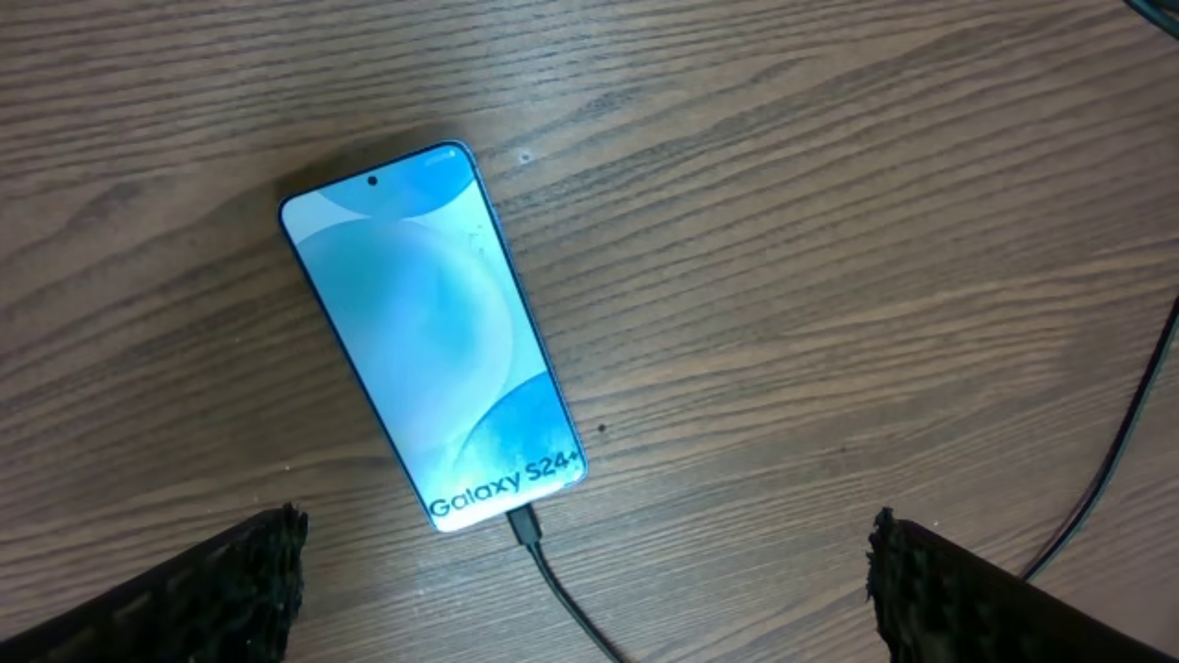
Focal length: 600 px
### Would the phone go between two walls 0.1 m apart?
Yes.

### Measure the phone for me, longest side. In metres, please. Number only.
0.156

